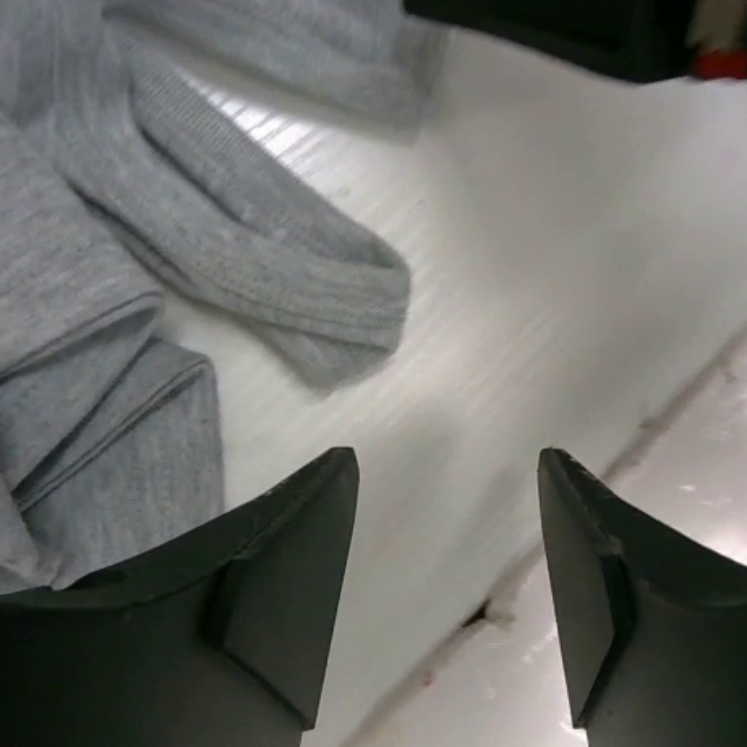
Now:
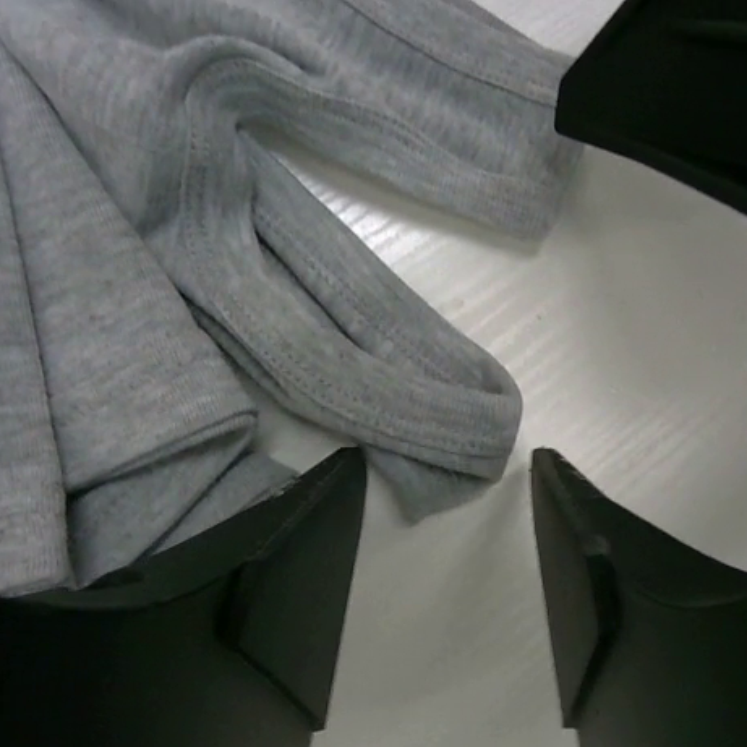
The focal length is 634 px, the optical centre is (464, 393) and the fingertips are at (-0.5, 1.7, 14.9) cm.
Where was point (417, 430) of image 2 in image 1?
[317, 306]
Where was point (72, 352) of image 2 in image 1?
out of view
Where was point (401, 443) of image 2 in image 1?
[302, 319]
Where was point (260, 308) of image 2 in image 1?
[152, 196]
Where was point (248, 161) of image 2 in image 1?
[121, 51]
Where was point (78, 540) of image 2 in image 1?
out of view
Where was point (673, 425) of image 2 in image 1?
[544, 297]
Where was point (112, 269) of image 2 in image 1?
out of view
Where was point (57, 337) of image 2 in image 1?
out of view
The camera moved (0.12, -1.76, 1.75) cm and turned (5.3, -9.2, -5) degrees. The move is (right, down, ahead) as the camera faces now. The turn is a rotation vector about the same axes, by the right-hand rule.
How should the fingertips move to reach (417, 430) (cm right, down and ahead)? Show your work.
Match in image 1: (317, 306)
Lens distortion: small
With the camera's turn undone = (317, 306) rotated by (-5.3, 9.2, 5) degrees = (427, 359)
Parallax in y = 359 - 430 = -71 px
Pixels from centre = 359 - 393 = -34 px
Depth = (focal length * move down - pixels from centre * move ahead) / parallax = (634 * (-1.76) - (-34) * 1.75) / (-71) = (-1115.84 - (-59.5)) / (-71) = -1056.34 / (-71) = 14.9 cm
Right of the camera = (x - centre x) * depth / focal length = (417 - 464) * 14.9 / 634 = -1.1 cm
Down from the camera = (y - centre y) * depth / focal length = (430 - 393) * 14.9 / 634 = 0.9 cm
From the fingertips = (right, down, depth) - fingertips = (-1.1, 0.9, 14.9) - (-0.5, 1.7, 14.9) = (-0.6, -0.8, 0.0) cm
Would the fingertips close on that exact spot? maybe
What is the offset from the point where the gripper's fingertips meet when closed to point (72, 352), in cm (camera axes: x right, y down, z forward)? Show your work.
Match in image 1: out of view, so can't triangulate
Depth ~ 13.1 cm
Right of the camera = (x - centre x) * depth / focal length = (72 - 464) * 13.1 / 634 = -8.1 cm
Down from the camera = (y - centre y) * depth / focal length = (352 - 393) * 13.1 / 634 = -0.8 cm
From the fingertips = (right, down, depth) - fingertips = (-8.1, -0.8, 13.1) - (-0.5, 1.7, 14.9) = (-7.6, -2.5, -1.8) cm
Would the fingertips close on that exact spot? no
